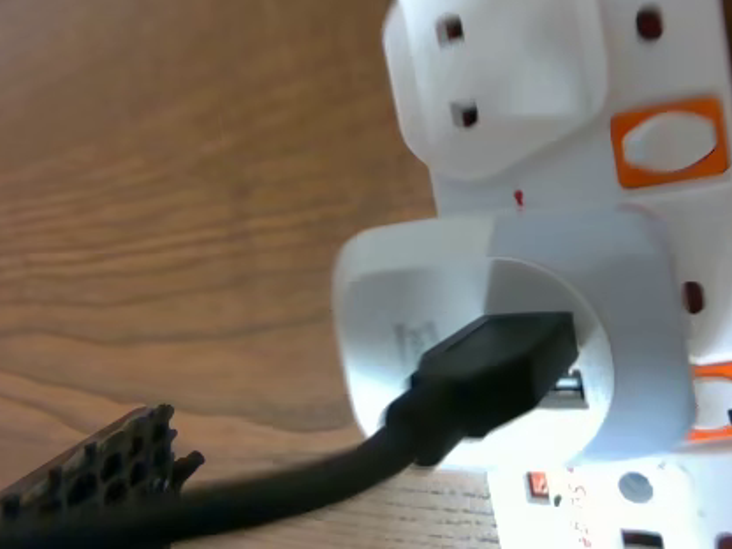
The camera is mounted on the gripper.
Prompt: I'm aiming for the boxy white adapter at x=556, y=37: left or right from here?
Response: Right.

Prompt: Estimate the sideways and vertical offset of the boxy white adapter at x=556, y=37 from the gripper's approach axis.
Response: Right 24 mm / up 59 mm.

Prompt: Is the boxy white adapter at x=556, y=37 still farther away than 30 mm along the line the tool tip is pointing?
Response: Yes.

